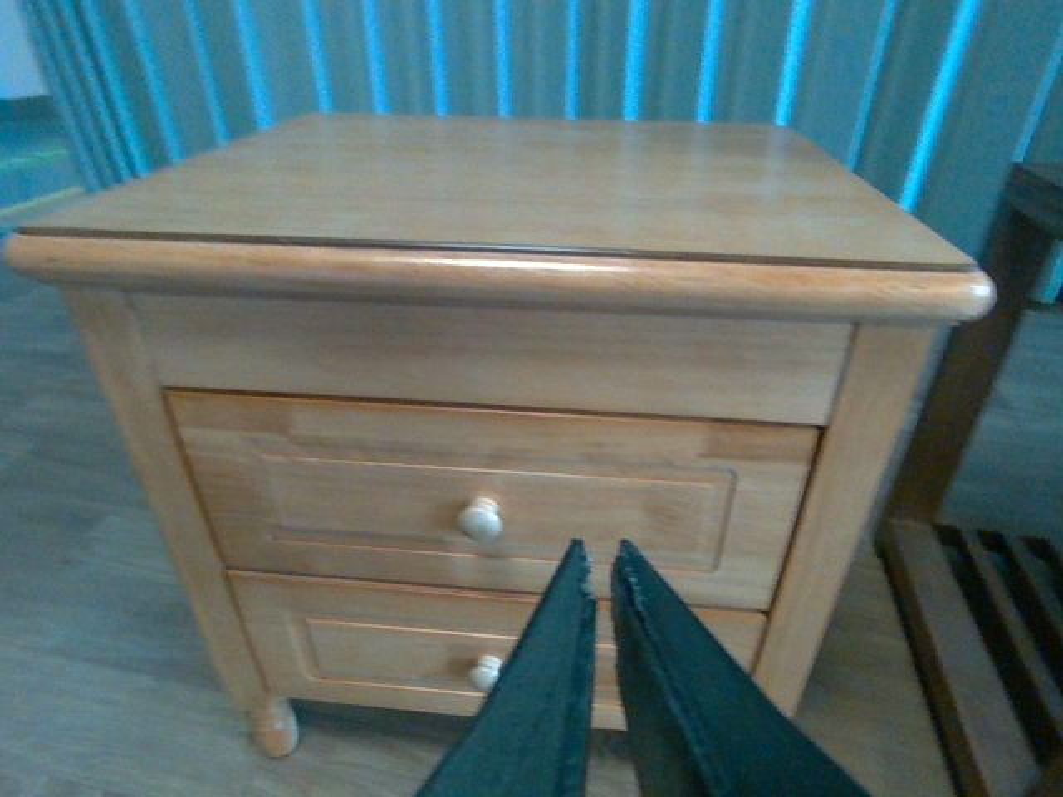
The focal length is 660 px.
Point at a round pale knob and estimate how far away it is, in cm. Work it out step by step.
Location: (482, 522)
Edges: (457, 519), (500, 519)
Apparent size = 500 - 457 = 43 px
Actual size ≈ 2.6 cm
Depth = focal length × actual size / apparent size = 660 × 2.6 / 43 = 39.9 cm
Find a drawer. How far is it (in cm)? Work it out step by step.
Location: (316, 485)
Edges: (198, 484), (795, 518)
Apparent size = √((795 - 198)² + (518 - 484)²) = 598 px
Actual size ≈ 36.2 cm
Depth = focal length × actual size / apparent size = 660 × 36.2 / 598 = 40.0 cm
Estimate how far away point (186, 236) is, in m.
0.318
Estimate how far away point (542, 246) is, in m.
0.306
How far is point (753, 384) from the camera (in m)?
0.335
